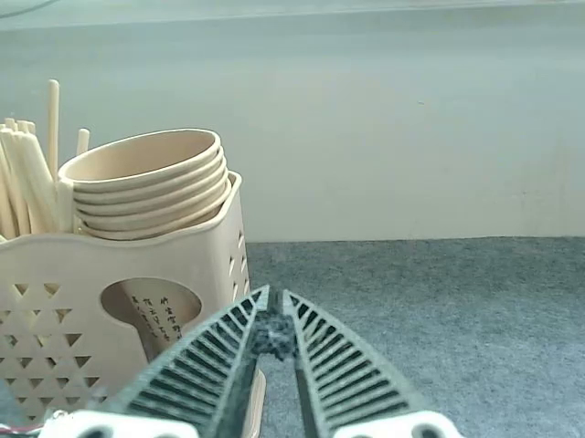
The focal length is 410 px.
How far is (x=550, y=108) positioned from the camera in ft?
1.330

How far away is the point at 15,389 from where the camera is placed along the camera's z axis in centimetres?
23.0

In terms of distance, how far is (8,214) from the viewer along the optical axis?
0.710 feet

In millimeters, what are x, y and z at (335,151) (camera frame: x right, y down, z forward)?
(35, -74, 440)

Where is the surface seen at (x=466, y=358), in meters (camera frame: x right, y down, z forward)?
(0.123, 0.104, 0.311)

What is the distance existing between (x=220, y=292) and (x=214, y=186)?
0.052 meters

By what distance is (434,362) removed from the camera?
0.309 m

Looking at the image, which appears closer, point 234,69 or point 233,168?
point 234,69

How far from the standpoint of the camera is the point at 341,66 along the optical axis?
1.313 ft

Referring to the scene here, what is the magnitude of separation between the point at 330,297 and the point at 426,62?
241 millimetres

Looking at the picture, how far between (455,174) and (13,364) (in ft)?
1.344

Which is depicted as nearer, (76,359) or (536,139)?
(76,359)

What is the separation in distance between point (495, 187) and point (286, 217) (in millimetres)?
232

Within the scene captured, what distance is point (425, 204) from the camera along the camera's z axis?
0.461 m

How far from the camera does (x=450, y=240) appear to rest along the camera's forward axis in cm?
47.0

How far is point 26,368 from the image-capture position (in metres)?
0.222

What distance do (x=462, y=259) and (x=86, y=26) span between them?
1.456 ft

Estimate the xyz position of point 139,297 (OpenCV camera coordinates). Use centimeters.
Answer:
(-8.0, 3.8, 20.3)

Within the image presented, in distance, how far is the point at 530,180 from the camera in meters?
0.441

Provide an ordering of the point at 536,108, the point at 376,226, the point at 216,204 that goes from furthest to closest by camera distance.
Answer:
the point at 376,226 → the point at 536,108 → the point at 216,204

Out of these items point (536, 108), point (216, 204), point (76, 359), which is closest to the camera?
point (216, 204)

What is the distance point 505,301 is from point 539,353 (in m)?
0.064

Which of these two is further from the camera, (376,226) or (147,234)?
(376,226)
